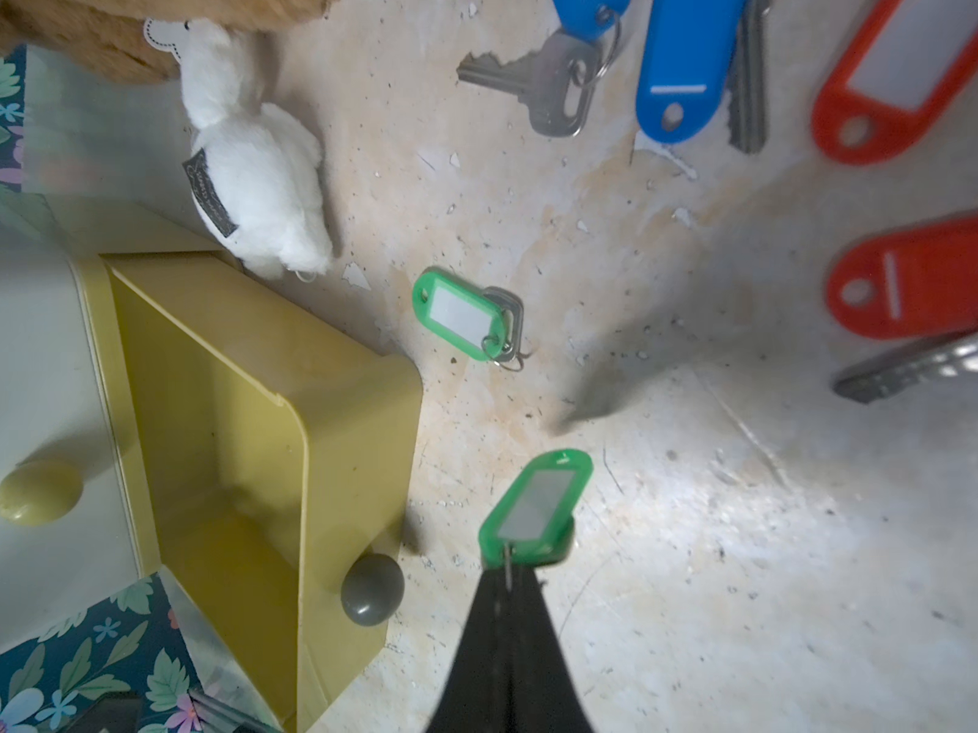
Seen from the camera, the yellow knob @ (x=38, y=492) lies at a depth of 19.2 cm.
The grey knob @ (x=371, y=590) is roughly 2.8 cm across.
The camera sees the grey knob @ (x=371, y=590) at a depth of 18.5 cm.
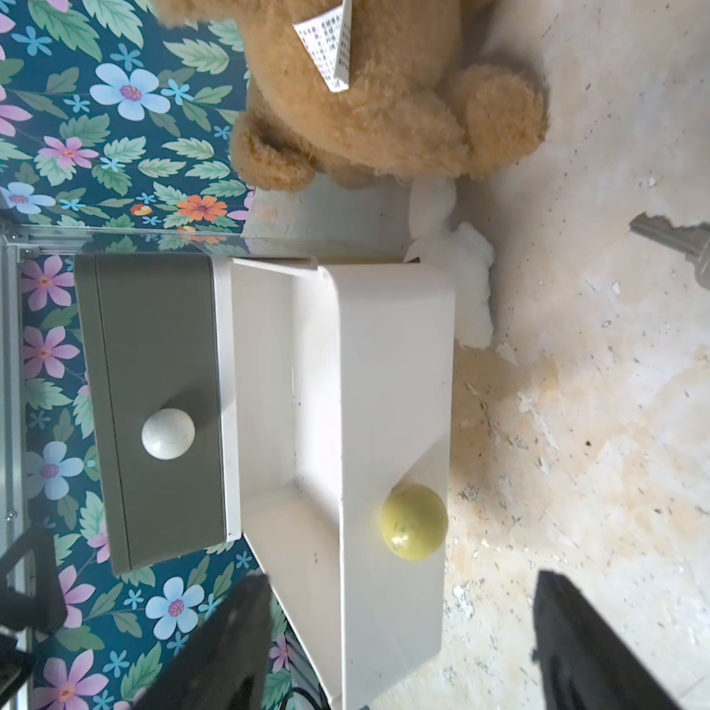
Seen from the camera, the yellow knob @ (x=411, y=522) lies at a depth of 17.9 cm.
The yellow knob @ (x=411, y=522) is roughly 2.8 cm across.
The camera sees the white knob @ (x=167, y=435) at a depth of 26.7 cm.
